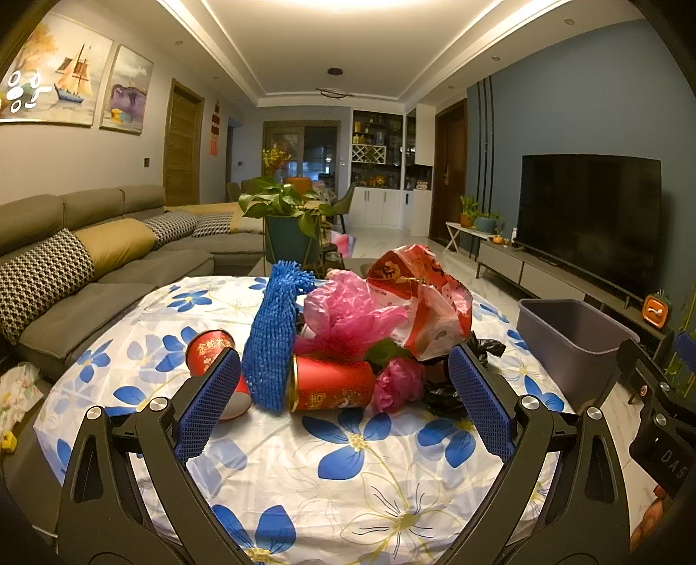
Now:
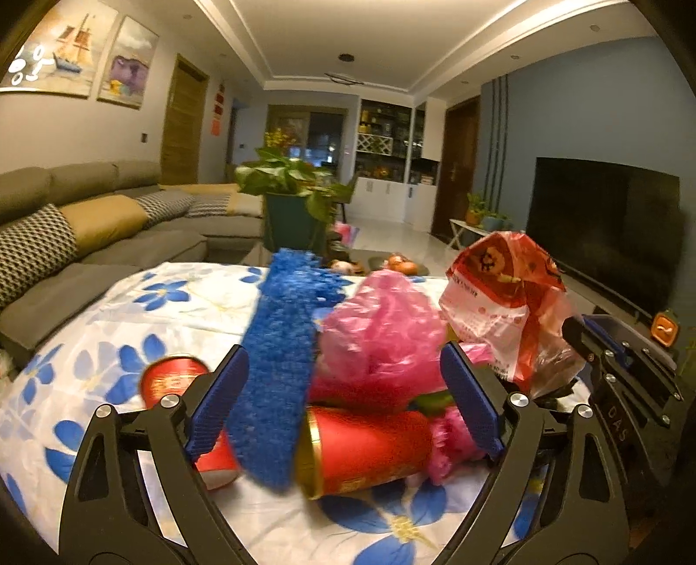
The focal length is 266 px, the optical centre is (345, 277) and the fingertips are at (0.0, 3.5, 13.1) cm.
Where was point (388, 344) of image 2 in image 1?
[342, 310]
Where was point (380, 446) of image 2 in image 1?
[337, 376]
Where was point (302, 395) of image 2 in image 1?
[289, 346]
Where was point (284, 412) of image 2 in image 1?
[278, 358]
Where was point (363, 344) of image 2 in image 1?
[326, 309]
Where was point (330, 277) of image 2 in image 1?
[306, 276]
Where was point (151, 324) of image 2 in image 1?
[185, 320]
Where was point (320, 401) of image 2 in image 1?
[300, 350]
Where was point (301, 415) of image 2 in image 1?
[288, 359]
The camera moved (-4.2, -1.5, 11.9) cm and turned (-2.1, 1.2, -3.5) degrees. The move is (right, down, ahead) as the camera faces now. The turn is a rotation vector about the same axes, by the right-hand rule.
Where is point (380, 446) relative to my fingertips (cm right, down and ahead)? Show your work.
Match in image 1: (337, 376)
Lens distortion: too large to triangulate
Depth by eye ≈ 14.0 cm
Right of the camera ≈ 2.2 cm
Down from the camera ≈ 10.5 cm
Offset = (right, down, depth) - fingertips = (2.2, 10.5, 14.0) - (0.0, 3.5, 13.1) = (2.2, 7.0, 0.9) cm
Between the fingers? no
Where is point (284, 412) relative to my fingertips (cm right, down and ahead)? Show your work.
Match in image 1: (278, 358)
Lens distortion: too large to triangulate
Depth by eye ≈ 15.3 cm
Right of the camera ≈ -3.9 cm
Down from the camera ≈ 8.7 cm
Offset = (right, down, depth) - fingertips = (-3.9, 8.7, 15.3) - (0.0, 3.5, 13.1) = (-3.9, 5.2, 2.2) cm
Between the fingers? no
